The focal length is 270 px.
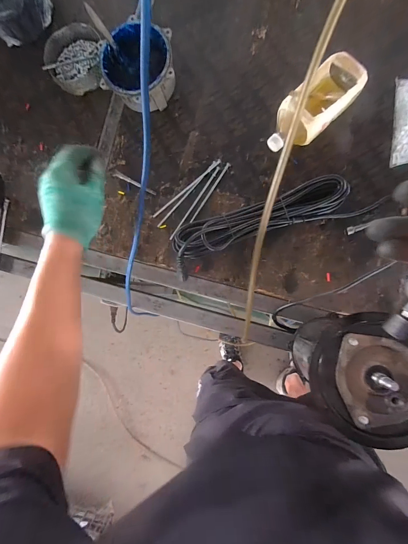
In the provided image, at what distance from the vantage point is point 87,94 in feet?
2.06

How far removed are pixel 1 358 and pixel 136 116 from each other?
559 millimetres

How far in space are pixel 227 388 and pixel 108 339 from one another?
1014 millimetres

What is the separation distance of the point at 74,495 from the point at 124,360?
0.67 metres

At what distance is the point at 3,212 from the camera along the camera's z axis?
1.998 ft

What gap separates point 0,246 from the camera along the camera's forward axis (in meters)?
0.61

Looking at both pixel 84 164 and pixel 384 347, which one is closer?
pixel 384 347

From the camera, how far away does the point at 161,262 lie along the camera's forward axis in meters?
0.59

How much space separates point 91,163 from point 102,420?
1.45 metres

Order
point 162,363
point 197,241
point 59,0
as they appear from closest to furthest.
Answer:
point 197,241, point 59,0, point 162,363

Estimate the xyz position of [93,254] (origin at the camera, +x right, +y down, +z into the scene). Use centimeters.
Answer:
(-25.6, -4.1, 61.7)

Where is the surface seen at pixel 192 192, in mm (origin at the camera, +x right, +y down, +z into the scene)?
(-25, -177, 598)

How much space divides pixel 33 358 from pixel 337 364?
348mm

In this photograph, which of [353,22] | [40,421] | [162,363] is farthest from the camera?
[162,363]

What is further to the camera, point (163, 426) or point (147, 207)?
point (163, 426)

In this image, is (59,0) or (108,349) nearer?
(59,0)

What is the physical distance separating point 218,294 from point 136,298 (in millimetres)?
181

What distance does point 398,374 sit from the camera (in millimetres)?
296

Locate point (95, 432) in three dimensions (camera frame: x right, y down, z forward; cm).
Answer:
(-57.2, 84.1, 140.1)

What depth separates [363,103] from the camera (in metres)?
0.57

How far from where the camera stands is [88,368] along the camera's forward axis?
56.39 inches

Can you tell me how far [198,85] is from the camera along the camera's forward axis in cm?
62.1

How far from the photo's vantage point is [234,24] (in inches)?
24.59
